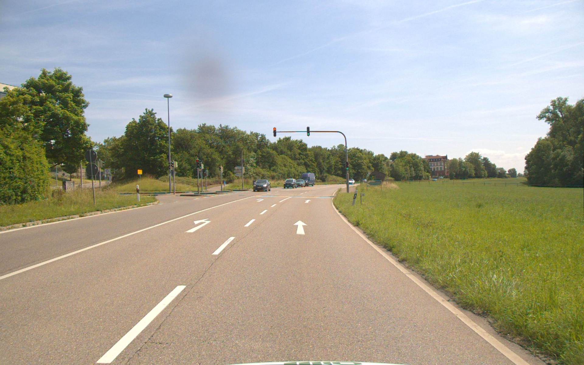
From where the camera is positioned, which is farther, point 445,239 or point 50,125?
point 50,125

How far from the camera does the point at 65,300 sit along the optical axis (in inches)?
242

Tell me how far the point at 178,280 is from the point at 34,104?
36559 millimetres

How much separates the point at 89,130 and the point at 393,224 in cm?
3035

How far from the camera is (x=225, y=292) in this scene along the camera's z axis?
268 inches

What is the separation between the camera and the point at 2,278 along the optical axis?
7.51 meters

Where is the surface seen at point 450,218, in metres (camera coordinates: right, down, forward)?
(5.58, 1.34, 17.87)

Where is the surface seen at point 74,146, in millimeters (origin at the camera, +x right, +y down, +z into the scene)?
(-16989, -2415, 37522)

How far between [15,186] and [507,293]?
28.8m

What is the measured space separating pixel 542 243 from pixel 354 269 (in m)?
4.83

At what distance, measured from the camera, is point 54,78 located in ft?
126

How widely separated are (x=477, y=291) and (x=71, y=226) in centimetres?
1356

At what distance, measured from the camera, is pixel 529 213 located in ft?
59.2

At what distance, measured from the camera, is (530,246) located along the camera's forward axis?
398 inches

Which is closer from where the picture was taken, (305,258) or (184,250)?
(305,258)

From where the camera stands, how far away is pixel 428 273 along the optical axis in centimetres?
815

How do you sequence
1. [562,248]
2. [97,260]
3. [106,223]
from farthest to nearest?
[106,223]
[562,248]
[97,260]

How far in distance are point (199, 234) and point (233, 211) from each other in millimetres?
9874

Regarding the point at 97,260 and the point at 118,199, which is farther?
the point at 118,199

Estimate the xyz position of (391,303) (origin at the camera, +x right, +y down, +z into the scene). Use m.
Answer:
(1.20, 1.51, 6.27)

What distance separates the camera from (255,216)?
2096 cm

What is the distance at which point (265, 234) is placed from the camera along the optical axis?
46.2 ft

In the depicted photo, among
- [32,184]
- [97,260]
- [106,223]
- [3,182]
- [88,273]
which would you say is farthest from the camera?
[32,184]
